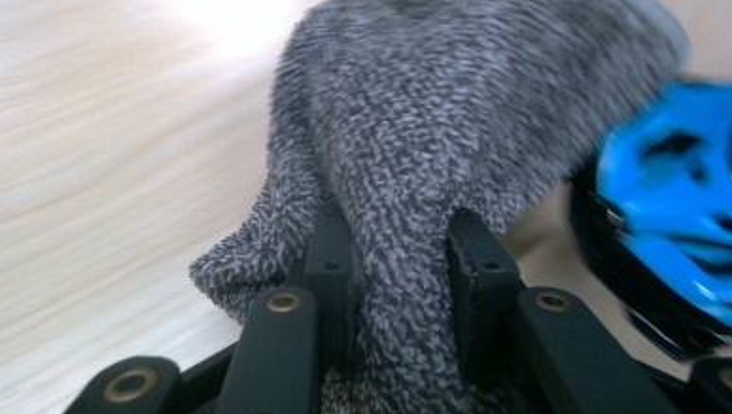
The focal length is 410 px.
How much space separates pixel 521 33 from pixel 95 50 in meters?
0.173

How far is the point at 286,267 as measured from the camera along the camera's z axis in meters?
0.098

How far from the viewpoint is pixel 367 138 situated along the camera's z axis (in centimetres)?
9.0

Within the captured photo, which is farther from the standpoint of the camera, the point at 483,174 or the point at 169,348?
the point at 169,348

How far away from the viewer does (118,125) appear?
0.160 m

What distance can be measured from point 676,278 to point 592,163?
0.106 ft

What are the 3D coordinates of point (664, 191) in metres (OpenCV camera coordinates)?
(0.071, -0.004, 0.098)

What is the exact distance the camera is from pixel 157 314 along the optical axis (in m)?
0.133

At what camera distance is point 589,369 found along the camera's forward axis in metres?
0.054

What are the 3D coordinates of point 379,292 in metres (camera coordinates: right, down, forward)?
(0.002, 0.016, 0.077)

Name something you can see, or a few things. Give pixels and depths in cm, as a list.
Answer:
- grey knitted sock (428, 155): 8.7 cm

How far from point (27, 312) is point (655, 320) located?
0.176m

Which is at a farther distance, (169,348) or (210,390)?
(169,348)

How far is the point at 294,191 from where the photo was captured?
108mm

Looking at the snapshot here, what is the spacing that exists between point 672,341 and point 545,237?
7.6cm

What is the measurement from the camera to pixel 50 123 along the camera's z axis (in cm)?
15.6

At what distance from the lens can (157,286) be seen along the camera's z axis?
0.448 ft

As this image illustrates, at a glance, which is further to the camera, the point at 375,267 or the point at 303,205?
the point at 303,205
